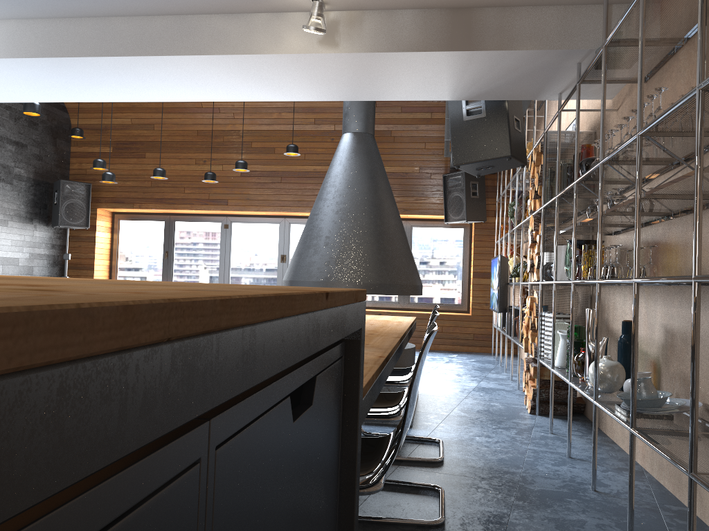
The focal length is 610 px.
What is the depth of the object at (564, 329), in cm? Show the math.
Endpoints: (562, 321), (556, 366)
Physical span: about 31.8 cm
Apparent span = sqrt((562 - 556)^2 + (366 - 321)^2) = 45 px
Depth = focal length * physical span / apparent span = 610 * 31.8 / 45 = 431.1 cm
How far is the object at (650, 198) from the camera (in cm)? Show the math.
Endpoints: (652, 187), (652, 213)
Physical span: about 12.3 cm
Apparent span = 213 - 187 = 26 px
Depth = focal length * physical span / apparent span = 610 * 12.3 / 26 = 288.6 cm
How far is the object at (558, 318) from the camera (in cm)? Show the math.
Endpoints: (538, 314), (571, 317)
Physical span: about 25.0 cm
Apparent span = sqrt((571 - 538)^2 + (317 - 314)^2) = 33 px
Depth = focal length * physical span / apparent span = 610 * 25.0 / 33 = 462.1 cm
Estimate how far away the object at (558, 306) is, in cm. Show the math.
Endpoints: (526, 304), (570, 308)
Physical span: about 34.2 cm
Apparent span = sqrt((570 - 526)^2 + (308 - 304)^2) = 44 px
Depth = focal length * physical span / apparent span = 610 * 34.2 / 44 = 474.1 cm
